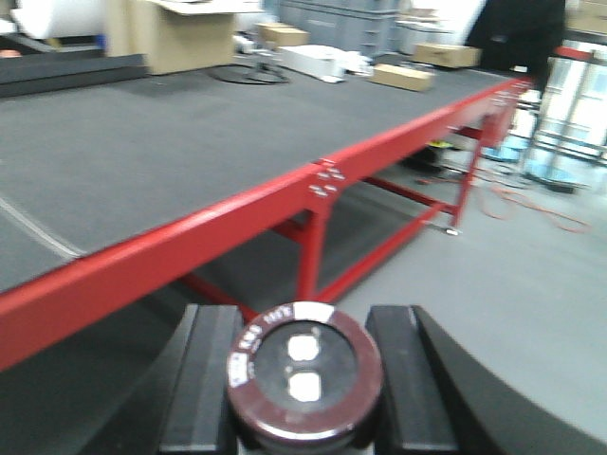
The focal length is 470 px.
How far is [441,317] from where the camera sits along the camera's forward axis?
1.83 meters

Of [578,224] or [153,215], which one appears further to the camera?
[578,224]

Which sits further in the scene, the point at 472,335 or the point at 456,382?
the point at 472,335

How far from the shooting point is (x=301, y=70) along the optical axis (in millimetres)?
1906

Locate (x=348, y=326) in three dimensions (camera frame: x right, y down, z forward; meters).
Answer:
(0.009, 0.025, 0.103)

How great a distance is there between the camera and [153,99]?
55.24 inches

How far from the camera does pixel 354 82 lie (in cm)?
182.5

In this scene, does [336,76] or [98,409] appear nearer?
[98,409]

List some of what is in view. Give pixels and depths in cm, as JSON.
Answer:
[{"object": "cylindrical capacitor", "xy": [303, 368], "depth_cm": 9.5}]

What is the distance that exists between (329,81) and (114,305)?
131.7 centimetres

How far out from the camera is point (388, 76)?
1.84 metres

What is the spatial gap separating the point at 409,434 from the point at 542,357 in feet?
6.13

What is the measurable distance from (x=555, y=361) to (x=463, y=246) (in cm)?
73.0

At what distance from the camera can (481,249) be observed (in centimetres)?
228.6

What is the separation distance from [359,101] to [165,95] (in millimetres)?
627

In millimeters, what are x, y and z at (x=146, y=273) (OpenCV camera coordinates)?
(-257, 100, 759)

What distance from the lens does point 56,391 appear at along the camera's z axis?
1.37 metres

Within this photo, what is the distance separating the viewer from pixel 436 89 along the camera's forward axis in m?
1.82
